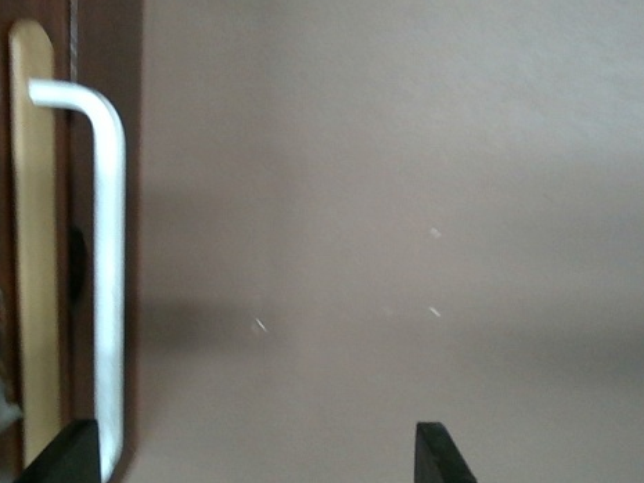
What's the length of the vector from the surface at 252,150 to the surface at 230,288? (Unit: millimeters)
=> 95
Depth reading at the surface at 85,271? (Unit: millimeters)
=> 248
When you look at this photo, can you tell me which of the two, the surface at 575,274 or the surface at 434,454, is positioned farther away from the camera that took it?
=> surface at 575,274
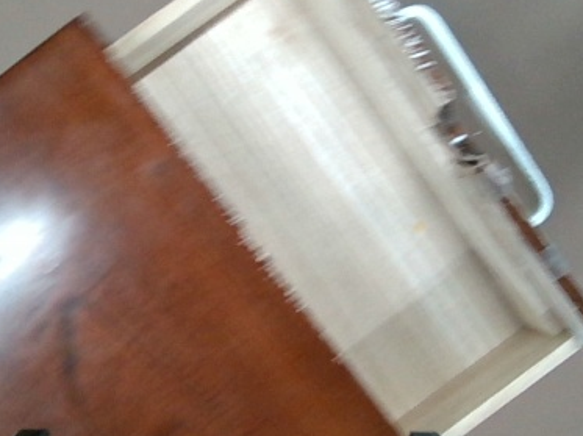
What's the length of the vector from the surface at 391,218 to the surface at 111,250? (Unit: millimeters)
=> 200
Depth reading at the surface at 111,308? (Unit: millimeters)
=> 322
